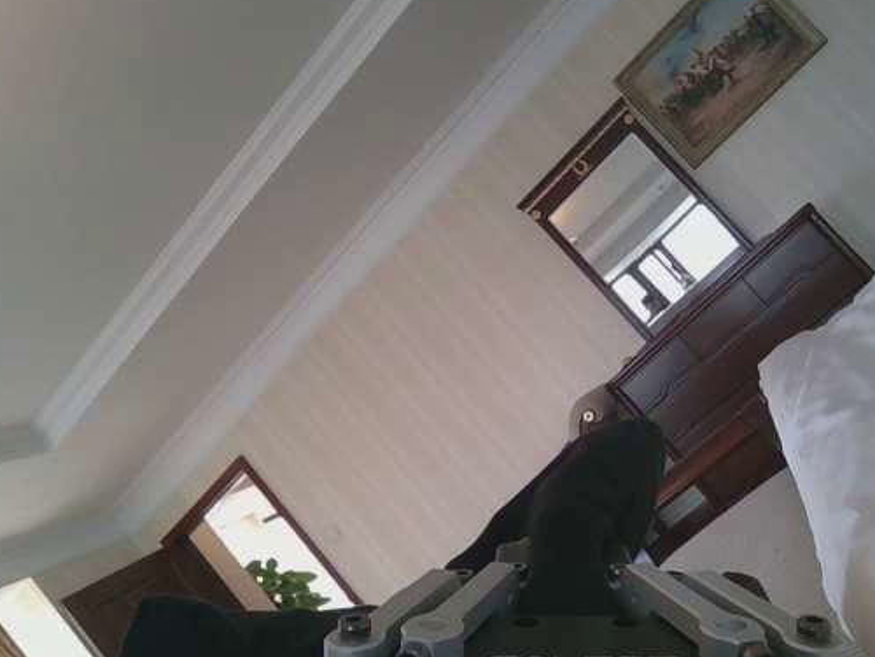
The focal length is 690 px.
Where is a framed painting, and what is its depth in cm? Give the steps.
Position in the image: (734, 44)
Endpoints: (676, 18), (762, 104)
Span in pixels = √((762 − 676)² + (104 − 18)²) = 122 px
Physical span ≈ 59.4 cm
Distance = focal length × physical span ÷ span in pixels = 690 × 59.4 ÷ 122 = 336.0 cm
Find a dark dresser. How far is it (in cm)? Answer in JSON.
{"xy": [692, 381], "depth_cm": 302.2}
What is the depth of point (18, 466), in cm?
324.4
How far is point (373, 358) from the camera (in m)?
3.92
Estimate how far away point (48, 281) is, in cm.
261.4
